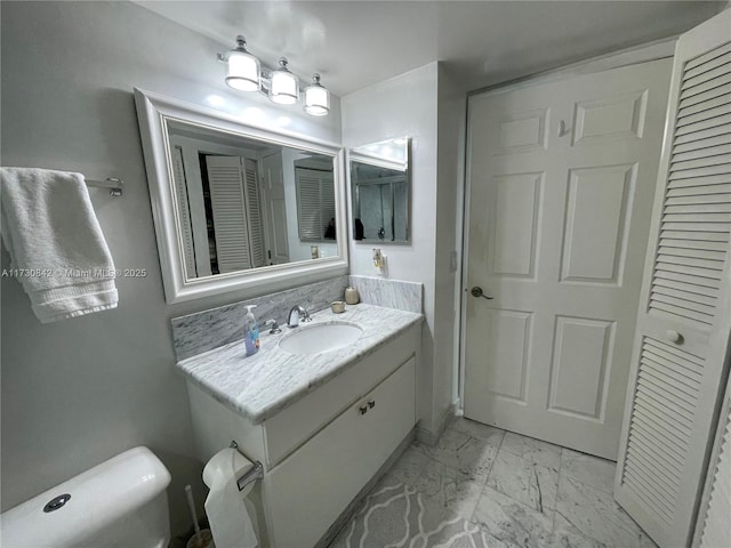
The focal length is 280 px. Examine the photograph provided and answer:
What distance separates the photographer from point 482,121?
1.56 meters

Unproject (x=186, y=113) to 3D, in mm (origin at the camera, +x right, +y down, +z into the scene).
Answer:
(-653, -586, 1036)

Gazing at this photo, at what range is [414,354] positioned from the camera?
154cm

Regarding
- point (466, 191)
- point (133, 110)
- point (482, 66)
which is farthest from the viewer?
point (466, 191)

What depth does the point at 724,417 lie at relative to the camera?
2.94 ft

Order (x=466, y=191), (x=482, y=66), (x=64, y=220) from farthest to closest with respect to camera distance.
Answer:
1. (x=466, y=191)
2. (x=482, y=66)
3. (x=64, y=220)

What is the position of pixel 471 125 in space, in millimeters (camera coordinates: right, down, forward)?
(598, -844, 1606)

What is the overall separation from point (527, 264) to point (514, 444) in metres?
1.08

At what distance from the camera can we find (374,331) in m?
1.33

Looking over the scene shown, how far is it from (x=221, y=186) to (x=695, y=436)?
1.98 m

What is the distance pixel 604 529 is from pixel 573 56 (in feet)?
6.92

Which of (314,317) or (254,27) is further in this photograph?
(314,317)

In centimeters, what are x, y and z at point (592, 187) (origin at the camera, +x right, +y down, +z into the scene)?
(108, -41, 136)

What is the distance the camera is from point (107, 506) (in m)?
0.79

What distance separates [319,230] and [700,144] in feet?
5.06

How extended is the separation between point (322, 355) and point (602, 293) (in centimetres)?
140

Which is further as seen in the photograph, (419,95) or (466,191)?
(466,191)

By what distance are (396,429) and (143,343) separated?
1192 mm

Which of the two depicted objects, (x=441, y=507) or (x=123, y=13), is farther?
(x=441, y=507)

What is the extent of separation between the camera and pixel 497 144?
5.05 feet

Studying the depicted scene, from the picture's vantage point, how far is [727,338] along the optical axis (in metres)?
0.87

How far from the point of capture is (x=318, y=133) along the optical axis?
5.10ft

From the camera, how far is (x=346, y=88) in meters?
1.57
